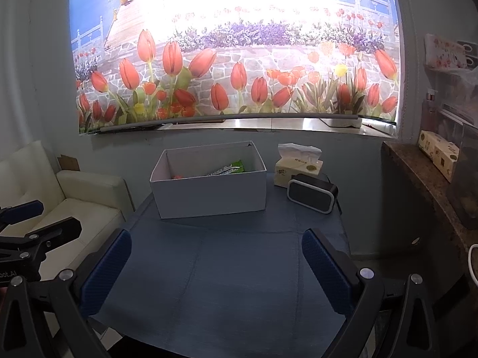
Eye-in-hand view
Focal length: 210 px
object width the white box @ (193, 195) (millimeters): 277
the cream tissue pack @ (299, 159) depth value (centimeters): 57.4
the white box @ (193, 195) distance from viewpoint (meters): 0.500
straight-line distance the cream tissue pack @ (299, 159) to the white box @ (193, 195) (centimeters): 32.5
